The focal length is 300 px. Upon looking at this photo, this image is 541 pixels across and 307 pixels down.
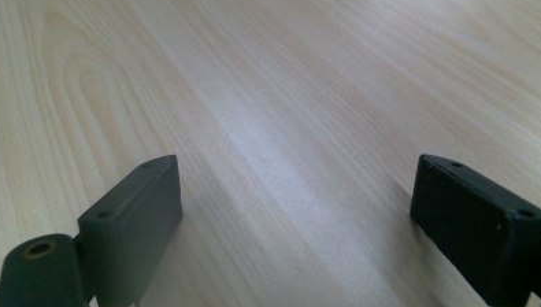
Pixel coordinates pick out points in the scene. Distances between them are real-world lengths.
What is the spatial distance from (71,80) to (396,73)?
0.146 metres

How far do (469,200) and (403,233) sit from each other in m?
0.036

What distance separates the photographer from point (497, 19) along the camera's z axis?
15.1 cm

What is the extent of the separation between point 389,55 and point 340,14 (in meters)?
0.035

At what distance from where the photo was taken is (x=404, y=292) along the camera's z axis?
9.1cm

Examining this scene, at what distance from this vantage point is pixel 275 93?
0.421ft

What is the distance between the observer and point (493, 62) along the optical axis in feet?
0.448

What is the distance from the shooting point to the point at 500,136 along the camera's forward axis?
11.7 centimetres

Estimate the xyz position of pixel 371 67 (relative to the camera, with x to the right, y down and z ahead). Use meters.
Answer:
(0.046, -0.039, 0.135)

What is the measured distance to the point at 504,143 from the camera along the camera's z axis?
0.380ft

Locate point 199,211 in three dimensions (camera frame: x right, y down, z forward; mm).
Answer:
(-25, 20, 103)

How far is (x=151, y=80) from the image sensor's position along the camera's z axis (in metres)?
0.132

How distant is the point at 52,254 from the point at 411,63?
0.146 meters

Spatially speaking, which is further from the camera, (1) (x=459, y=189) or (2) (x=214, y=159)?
(2) (x=214, y=159)

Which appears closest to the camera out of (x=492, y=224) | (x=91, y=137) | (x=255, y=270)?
(x=492, y=224)

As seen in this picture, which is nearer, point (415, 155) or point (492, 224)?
point (492, 224)

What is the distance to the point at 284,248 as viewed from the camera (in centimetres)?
9.7

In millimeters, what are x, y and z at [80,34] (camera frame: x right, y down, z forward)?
(-94, -59, 147)

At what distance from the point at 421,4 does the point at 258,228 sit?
0.145 meters

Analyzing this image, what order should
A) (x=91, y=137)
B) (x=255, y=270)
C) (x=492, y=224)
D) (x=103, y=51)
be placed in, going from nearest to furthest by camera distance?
(x=492, y=224) → (x=255, y=270) → (x=91, y=137) → (x=103, y=51)

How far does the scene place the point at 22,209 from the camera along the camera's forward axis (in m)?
0.104

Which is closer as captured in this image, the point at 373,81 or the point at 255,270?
the point at 255,270
